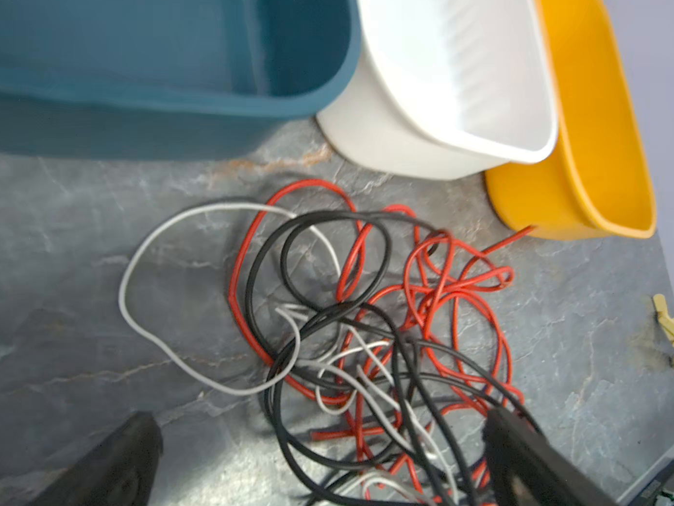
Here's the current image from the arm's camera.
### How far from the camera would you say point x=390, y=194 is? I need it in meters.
The estimated depth of point x=390, y=194 from the camera is 0.219 m.

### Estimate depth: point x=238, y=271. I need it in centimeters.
Seen from the camera, point x=238, y=271 lies at a depth of 14.7 cm.

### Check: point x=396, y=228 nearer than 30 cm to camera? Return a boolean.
True

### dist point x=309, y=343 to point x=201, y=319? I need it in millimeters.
The actual distance between point x=309, y=343 and point x=201, y=319 is close to 55 mm.

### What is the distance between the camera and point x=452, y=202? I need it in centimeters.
The distance between the lens and point x=452, y=202 is 25.5 cm.

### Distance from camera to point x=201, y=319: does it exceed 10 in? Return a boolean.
False

